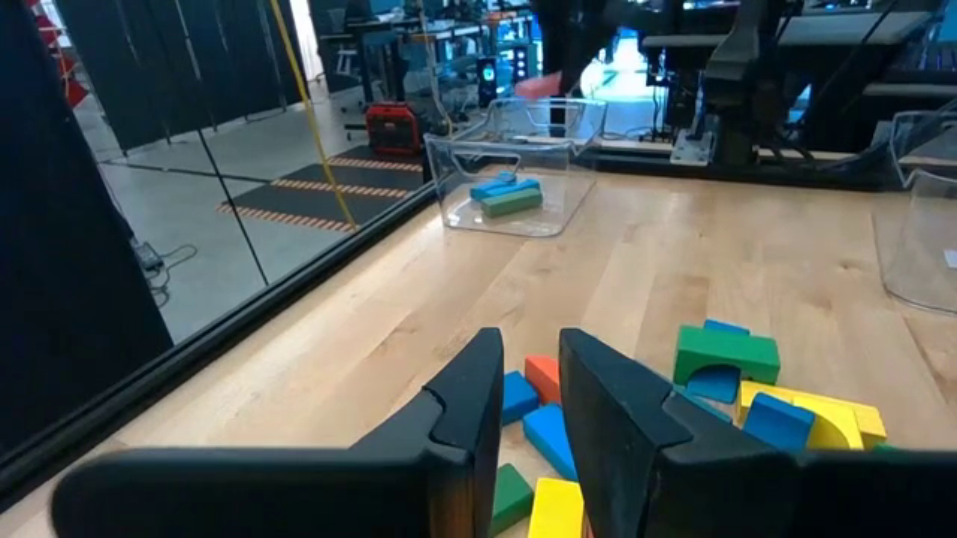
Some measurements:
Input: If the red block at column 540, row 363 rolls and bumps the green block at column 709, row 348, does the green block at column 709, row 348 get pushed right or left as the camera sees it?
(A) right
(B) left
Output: A
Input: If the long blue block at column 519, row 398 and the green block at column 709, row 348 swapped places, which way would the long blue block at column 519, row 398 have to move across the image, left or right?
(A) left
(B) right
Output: B
